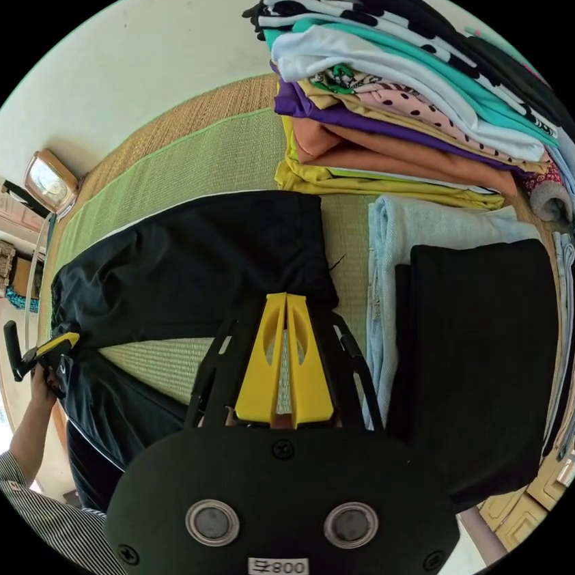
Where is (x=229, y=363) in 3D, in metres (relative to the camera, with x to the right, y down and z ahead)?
(-0.024, 0.031, 0.072)

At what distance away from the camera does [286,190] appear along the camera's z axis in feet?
0.662

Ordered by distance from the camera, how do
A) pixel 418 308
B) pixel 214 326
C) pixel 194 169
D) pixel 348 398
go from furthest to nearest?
1. pixel 194 169
2. pixel 214 326
3. pixel 418 308
4. pixel 348 398

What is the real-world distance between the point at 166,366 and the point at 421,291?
282 millimetres

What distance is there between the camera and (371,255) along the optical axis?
0.181 meters

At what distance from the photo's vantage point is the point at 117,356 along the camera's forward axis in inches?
9.19

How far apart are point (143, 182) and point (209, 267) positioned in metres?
0.311

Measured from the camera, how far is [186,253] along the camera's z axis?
221 mm

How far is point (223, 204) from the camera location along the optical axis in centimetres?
22.1

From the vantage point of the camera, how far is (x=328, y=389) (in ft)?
0.213

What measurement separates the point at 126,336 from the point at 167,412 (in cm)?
13.6

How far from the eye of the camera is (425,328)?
0.103m

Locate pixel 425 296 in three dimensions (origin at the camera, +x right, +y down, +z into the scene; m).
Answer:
(0.087, 0.004, 0.103)

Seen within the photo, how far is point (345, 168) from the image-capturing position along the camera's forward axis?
0.523 ft

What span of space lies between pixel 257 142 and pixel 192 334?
0.978 ft

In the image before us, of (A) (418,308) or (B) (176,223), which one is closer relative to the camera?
(A) (418,308)

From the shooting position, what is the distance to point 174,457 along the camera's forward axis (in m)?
0.035

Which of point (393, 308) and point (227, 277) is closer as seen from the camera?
point (393, 308)

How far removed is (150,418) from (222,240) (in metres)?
0.264

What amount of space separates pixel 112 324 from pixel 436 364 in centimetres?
41.7

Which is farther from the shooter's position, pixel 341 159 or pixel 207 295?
pixel 207 295

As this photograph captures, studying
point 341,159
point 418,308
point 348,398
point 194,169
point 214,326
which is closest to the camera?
point 348,398

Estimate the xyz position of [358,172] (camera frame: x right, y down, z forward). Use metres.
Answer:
(0.077, -0.126, 0.182)
